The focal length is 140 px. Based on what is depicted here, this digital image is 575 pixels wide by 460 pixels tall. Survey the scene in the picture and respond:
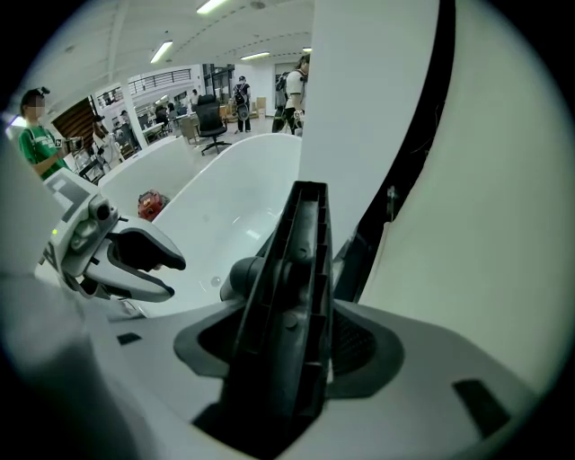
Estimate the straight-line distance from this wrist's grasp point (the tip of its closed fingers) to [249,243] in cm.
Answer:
81.9

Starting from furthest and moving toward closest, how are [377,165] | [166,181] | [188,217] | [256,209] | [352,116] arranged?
1. [166,181]
2. [256,209]
3. [188,217]
4. [377,165]
5. [352,116]

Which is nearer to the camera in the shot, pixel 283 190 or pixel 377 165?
pixel 377 165

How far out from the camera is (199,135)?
6.935ft

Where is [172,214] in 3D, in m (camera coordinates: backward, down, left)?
(-0.598, -0.092, 0.617)

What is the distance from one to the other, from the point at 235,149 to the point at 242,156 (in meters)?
0.07

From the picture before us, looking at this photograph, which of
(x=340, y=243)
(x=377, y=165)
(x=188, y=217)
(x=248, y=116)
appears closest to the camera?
(x=377, y=165)

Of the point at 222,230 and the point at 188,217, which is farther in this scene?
the point at 222,230

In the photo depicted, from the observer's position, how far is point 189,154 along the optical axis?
178.0cm

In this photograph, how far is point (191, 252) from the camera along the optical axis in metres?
0.72

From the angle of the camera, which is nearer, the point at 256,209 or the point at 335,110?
the point at 335,110

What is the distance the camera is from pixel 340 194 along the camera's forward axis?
0.33 m

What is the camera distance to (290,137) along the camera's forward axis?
2.778ft

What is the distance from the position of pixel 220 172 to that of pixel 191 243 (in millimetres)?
496

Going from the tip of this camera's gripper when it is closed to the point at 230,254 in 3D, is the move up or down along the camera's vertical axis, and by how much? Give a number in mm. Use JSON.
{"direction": "down", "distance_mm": 99}

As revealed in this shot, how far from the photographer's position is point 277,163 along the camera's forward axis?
2.976 ft

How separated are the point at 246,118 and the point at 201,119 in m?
1.58

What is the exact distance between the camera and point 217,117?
7.058 ft

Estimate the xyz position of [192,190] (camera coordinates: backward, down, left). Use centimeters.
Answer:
(-68.2, -24.2, 55.9)

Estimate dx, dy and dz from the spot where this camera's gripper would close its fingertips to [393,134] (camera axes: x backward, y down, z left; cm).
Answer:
(-7.1, -22.9, -19.8)

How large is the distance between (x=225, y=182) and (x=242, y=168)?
6.40 inches

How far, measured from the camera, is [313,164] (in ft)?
1.03

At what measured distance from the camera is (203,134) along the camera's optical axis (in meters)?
2.08

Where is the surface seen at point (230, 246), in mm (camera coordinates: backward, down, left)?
(-876, 103, 392)

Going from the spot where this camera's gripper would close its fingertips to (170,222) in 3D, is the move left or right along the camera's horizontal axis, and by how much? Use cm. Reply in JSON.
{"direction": "left", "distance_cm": 61.9}

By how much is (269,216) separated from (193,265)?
0.62 m

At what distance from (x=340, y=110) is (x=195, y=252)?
0.94 meters
